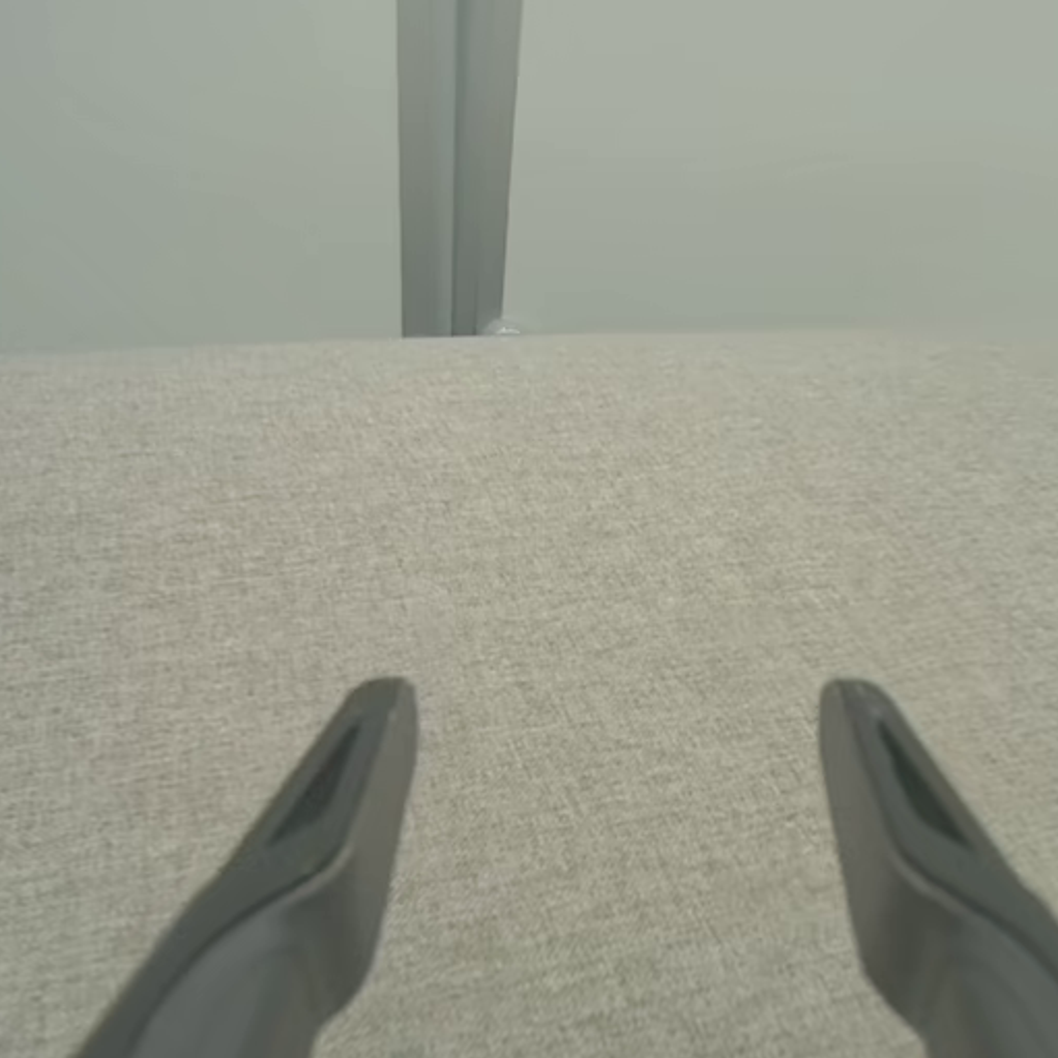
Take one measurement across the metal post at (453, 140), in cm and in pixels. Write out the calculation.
Actual size ~ 6.8 cm
Edges: (400, 140), (512, 140)
Size in the image = 512 - 400 = 112 px
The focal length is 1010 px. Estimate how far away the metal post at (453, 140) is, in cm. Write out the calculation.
Distance from the camera = focal length * actual size / size in the image = 1010 * 6.8 / 112 = 61.3 cm
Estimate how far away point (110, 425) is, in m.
0.269
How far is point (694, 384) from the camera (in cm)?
33.2
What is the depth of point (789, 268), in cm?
72.0
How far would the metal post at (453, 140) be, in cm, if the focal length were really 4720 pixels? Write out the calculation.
Distance from the camera = focal length * actual size / size in the image = 4720 * 6.8 / 112 = 286.6 cm
